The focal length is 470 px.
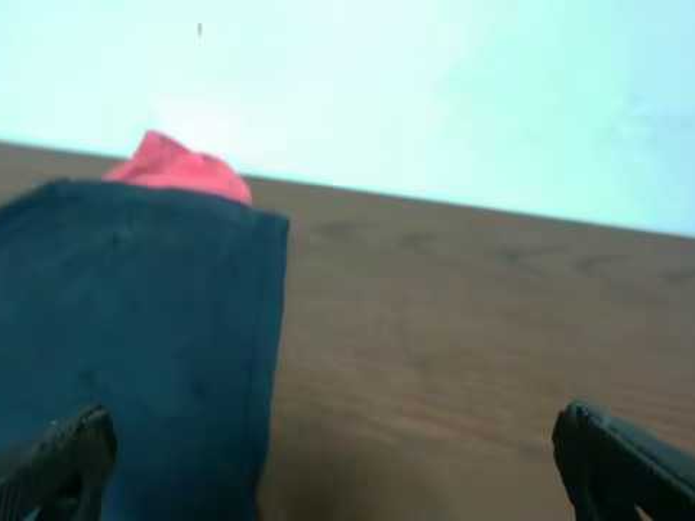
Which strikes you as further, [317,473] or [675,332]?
[675,332]

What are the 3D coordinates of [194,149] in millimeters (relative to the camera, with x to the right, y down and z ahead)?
(-188, -136, 575)

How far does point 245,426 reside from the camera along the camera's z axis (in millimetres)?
303

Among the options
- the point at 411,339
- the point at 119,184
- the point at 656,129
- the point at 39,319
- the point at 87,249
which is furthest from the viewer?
the point at 656,129

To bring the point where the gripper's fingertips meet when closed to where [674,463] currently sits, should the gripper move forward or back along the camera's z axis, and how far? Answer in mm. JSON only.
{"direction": "back", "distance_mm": 25}

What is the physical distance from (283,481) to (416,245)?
0.30 meters

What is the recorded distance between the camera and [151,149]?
0.54m

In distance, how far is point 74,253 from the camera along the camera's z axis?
13.28 inches

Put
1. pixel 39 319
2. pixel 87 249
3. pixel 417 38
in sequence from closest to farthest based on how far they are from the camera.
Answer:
pixel 39 319 → pixel 87 249 → pixel 417 38

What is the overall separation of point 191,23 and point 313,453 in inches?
17.33

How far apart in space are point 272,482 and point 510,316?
0.27 meters

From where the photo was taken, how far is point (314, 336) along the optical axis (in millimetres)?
391

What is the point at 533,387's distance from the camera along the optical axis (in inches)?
15.02

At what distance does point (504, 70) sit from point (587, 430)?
19.60 inches

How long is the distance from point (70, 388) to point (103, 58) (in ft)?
1.33

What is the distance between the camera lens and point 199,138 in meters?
0.57

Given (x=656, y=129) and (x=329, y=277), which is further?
(x=656, y=129)

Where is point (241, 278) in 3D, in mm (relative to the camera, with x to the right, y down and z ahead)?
(-88, 15, 389)

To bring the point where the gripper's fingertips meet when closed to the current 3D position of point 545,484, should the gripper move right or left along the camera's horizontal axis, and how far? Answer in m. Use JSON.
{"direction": "right", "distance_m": 0.135}

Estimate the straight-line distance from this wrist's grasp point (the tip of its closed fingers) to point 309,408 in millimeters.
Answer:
250

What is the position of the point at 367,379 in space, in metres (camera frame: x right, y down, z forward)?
(0.015, 0.092, 0.363)

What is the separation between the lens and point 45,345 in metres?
0.27

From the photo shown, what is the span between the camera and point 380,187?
59.9 centimetres

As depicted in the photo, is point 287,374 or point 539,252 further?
point 539,252

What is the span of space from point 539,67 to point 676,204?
268 millimetres

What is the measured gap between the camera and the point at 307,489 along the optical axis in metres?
0.29

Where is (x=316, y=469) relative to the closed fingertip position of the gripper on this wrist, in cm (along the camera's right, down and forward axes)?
(-1.7, 10.0, 20.4)
